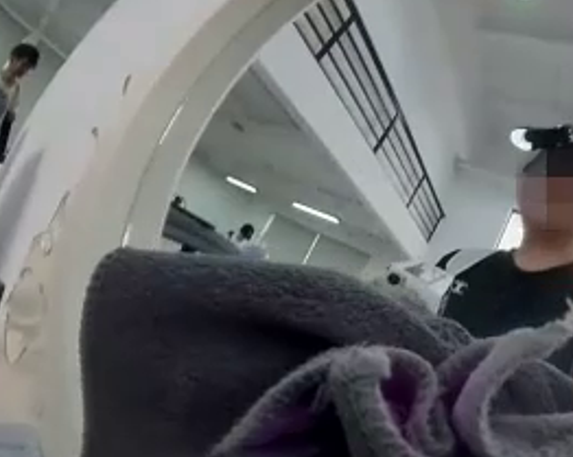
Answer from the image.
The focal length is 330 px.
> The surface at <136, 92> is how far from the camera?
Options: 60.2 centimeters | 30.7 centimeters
30.7 centimeters
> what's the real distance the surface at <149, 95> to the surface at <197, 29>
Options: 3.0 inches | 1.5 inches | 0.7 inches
3.0 inches
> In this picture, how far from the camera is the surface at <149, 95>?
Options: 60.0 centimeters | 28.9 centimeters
28.9 centimeters
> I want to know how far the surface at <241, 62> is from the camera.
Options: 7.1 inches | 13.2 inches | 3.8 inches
13.2 inches
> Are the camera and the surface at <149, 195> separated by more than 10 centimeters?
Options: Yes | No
Yes
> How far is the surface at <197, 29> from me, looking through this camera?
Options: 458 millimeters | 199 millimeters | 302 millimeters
302 millimeters
